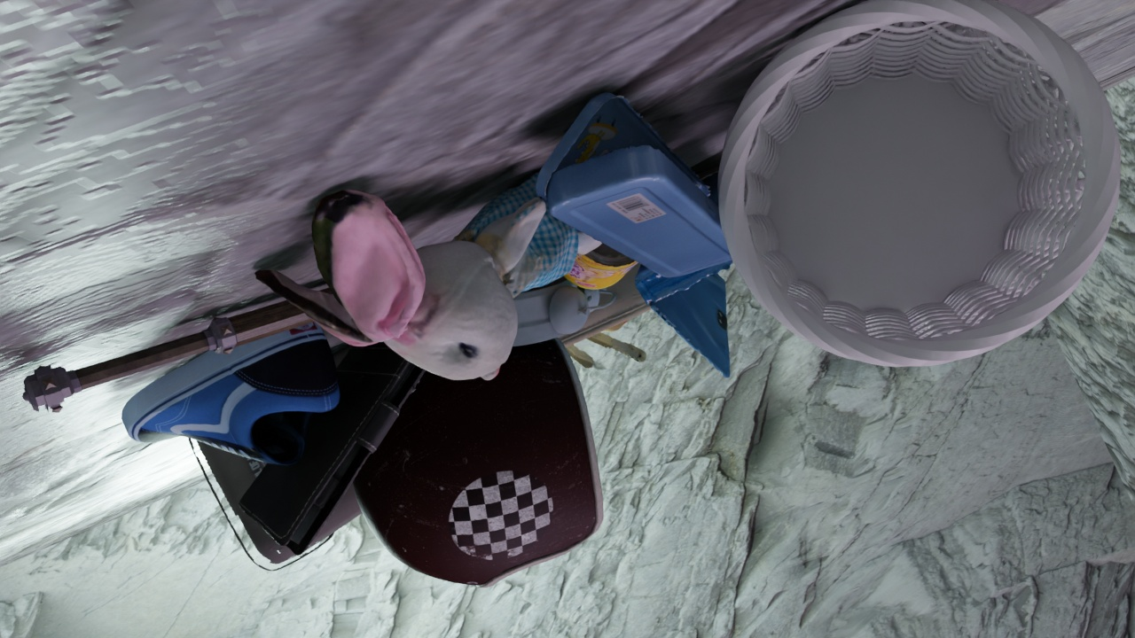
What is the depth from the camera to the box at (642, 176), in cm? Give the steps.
Opposite edges: (583, 109), (729, 263)
Physical span across the line of sight ≈ 12.4 cm
Span in the image = √((729 − 583)² + (263 − 109)²) = 212 px
Focal length ≈ 810 px
Depth = focal length × physical span / span in the image = 810 × 12.4 / 212 = 47.4 cm
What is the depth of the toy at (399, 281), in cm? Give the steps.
Opposite edges: (320, 202), (511, 353)
Physical span across the line of sight ≈ 13.8 cm
Span in the image = √((511 − 320)² + (353 − 202)²) = 243 px
Depth = focal length × physical span / span in the image = 810 × 13.8 / 243 = 46.0 cm
